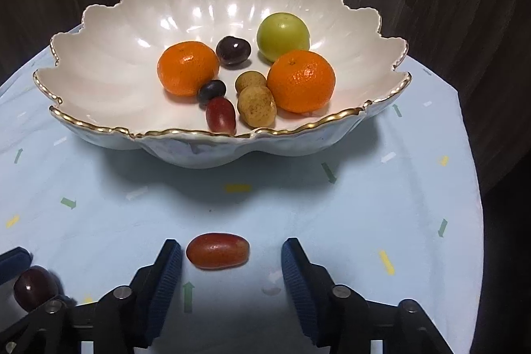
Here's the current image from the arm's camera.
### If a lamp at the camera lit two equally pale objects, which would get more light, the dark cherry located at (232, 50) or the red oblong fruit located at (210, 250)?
The red oblong fruit

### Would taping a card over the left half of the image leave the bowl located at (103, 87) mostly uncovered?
No

